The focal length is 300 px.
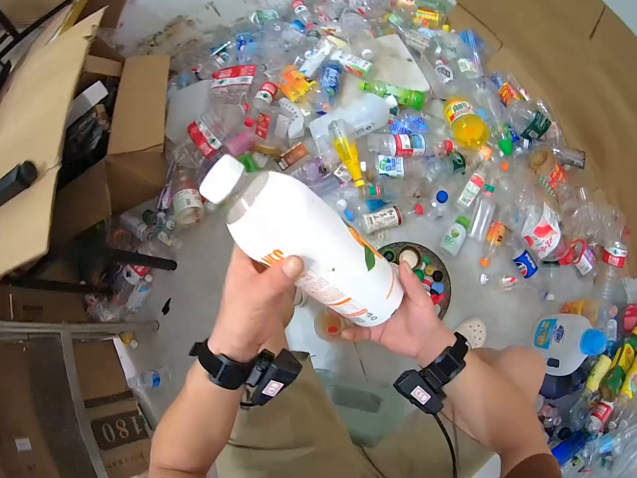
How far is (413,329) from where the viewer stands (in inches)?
13.42

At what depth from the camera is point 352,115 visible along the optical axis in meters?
0.865

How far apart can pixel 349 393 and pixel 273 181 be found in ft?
2.582

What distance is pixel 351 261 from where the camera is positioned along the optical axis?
0.275 m

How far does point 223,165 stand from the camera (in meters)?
0.235

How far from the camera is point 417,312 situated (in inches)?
12.89

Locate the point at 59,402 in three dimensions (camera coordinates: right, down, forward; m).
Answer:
(-0.658, 0.414, 0.456)

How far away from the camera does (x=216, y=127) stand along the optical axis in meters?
0.929

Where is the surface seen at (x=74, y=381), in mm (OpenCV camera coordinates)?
(-605, 352, 494)

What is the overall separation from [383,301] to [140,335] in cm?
101.1

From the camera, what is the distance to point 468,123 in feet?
2.669

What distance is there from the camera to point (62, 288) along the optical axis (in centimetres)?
87.2

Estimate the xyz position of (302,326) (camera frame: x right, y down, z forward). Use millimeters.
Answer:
(-48, 273, 908)

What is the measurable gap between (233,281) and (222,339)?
0.187 feet

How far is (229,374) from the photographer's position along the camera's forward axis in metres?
0.260

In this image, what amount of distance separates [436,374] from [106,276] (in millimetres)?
1128

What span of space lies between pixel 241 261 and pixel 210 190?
76 mm

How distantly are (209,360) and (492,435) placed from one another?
1.148 feet
